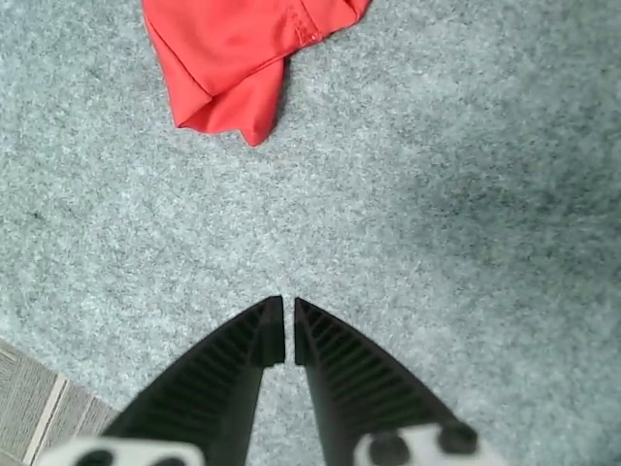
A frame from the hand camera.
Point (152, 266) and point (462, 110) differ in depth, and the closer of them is point (462, 110).
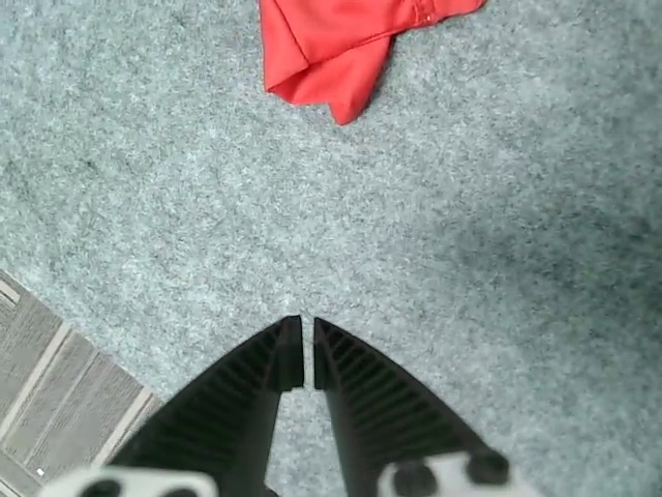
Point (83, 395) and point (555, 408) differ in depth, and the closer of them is point (555, 408).
